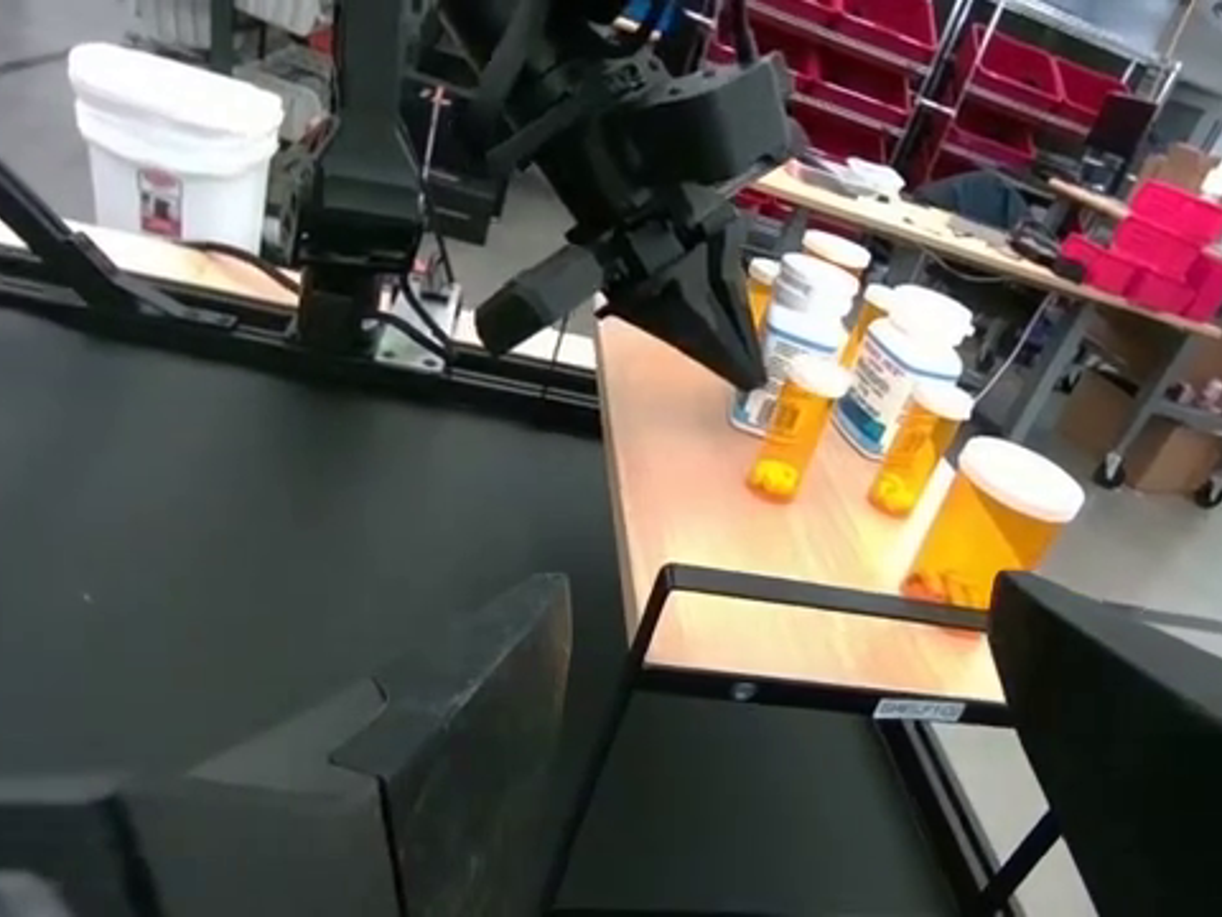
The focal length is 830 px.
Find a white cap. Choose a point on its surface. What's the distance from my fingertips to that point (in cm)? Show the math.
Where the fingertips would meet: pixel (779, 602), depth ≈ 10.9 cm
White cap: pixel (1009, 469), depth ≈ 30.4 cm
Forward = object depth - fingertip depth = 30.4 - 10.9 = 19.5 cm
Right of the fingertips ≈ 10.4 cm
Down from the fingertips ≈ -1.5 cm
Distance = √(forward² + right² + down²) = √(19.5² + 10.4² + (-1.5)²) = 22.2 cm
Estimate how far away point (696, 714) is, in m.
0.443
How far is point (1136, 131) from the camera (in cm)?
385.4
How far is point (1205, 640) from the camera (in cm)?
252.4
